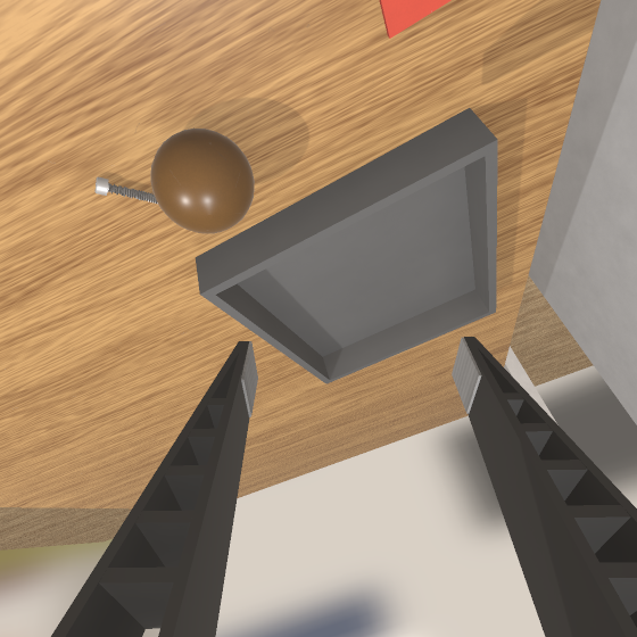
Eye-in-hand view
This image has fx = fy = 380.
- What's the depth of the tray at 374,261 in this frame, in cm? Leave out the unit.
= 34.4
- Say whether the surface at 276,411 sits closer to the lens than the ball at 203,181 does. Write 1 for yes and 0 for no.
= 0
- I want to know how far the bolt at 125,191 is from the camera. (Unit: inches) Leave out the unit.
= 8.7
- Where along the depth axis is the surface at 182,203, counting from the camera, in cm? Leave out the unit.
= 18.7
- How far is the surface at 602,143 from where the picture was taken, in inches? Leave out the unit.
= 25.2
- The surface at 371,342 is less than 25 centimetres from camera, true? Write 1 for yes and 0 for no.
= 0
